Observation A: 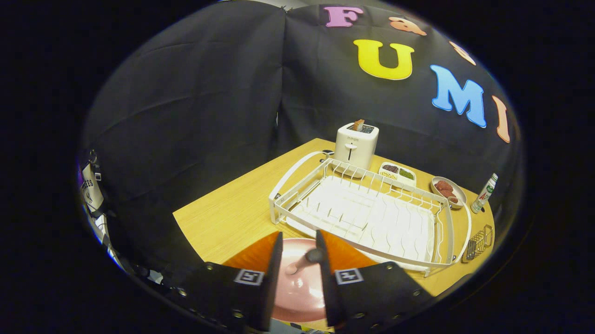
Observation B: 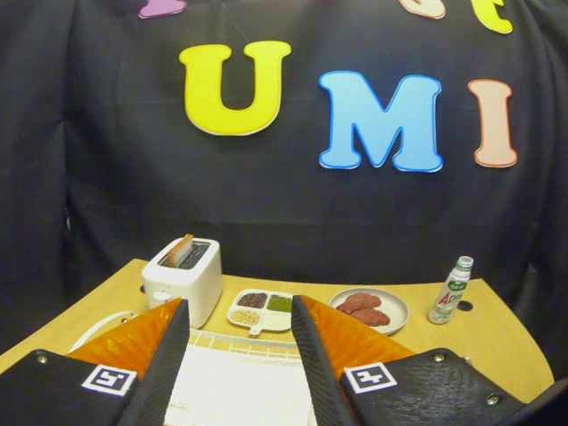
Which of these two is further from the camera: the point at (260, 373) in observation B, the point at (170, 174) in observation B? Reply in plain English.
The point at (170, 174) in observation B is deeper.
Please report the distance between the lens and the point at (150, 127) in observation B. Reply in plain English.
I'd estimate 78.1 cm.
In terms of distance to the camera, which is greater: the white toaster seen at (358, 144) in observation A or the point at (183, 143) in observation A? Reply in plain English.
I'd go with the point at (183, 143) in observation A.
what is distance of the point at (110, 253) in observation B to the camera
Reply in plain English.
Roughly 91.2 cm from the viewpoint.
